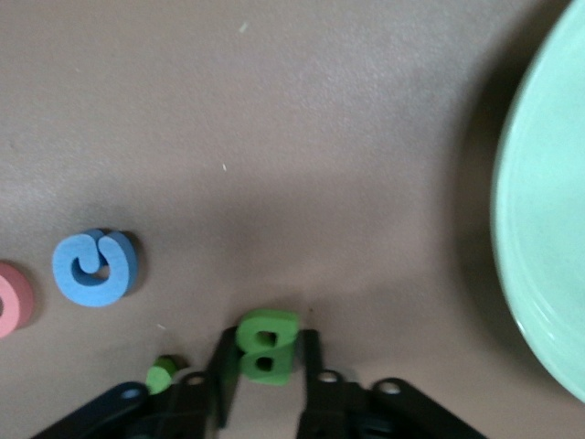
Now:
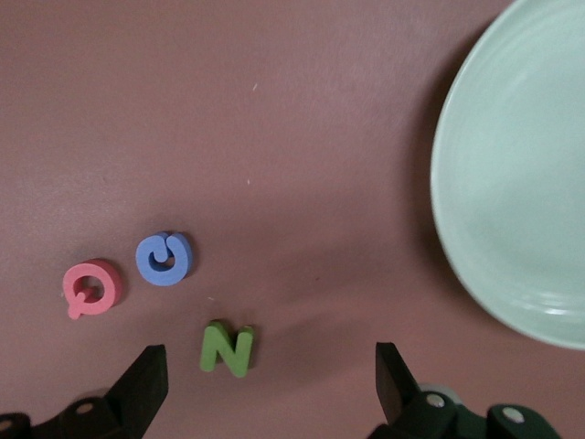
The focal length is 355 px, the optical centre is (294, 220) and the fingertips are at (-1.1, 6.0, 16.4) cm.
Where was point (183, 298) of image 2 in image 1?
[120, 324]
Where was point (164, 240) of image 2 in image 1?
[96, 241]
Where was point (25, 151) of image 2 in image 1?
out of view
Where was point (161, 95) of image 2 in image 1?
[104, 27]
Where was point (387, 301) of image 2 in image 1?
[405, 349]
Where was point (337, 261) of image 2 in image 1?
[342, 287]
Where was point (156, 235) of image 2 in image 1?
[85, 234]
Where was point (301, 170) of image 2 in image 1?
[300, 156]
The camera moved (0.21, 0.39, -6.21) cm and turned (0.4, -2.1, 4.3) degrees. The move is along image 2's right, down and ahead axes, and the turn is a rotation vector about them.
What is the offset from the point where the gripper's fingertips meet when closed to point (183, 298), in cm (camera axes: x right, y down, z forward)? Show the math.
In image 1: (120, 324)
Lens distortion: small
With the camera's turn undone = (120, 324) rotated by (-0.4, 2.1, -4.3) degrees = (144, 337)
Parallax in x = 144 - 183 = -39 px
Pixels from centre = 144 - 294 = -150 px
Depth = (focal length · move right - pixels from centre · move ahead) / parallax = (355 · 0.21 - (-150) · (-6.21)) / (-39) = (74.55 - 931.5) / (-39) = -856.95 / (-39) = 22.0 cm
Right of the camera = (x - centre x) · depth / focal length = (183 - 294) · 22.0 / 355 = -6.9 cm
Down from the camera = (y - centre y) · depth / focal length = (298 - 220) · 22.0 / 355 = 4.8 cm
From the fingertips = (right, down, depth) - fingertips = (-6.9, 4.8, 22.0) - (-1.1, 6.0, 16.4) = (-5.8, -1.2, 5.6) cm
Would the fingertips close on that exact spot? no
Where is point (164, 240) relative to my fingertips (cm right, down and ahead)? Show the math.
In image 1: (96, 241)
Lens distortion: small
With the camera's turn undone = (96, 241) rotated by (-0.4, 2.1, -4.3) degrees = (115, 257)
Parallax in x = 115 - 164 = -49 px
Pixels from centre = 115 - 294 = -179 px
Depth = (focal length · move right - pixels from centre · move ahead) / parallax = (355 · 0.21 - (-179) · (-6.21)) / (-49) = (74.55 - 1111.59) / (-49) = -1037.04 / (-49) = 21.2 cm
Right of the camera = (x - centre x) · depth / focal length = (164 - 294) · 21.2 / 355 = -7.8 cm
Down from the camera = (y - centre y) · depth / focal length = (240 - 220) · 21.2 / 355 = 1.2 cm
From the fingertips = (right, down, depth) - fingertips = (-7.8, 1.2, 21.2) - (-1.1, 6.0, 16.4) = (-6.7, -4.8, 4.8) cm
Would the fingertips close on that exact spot? no
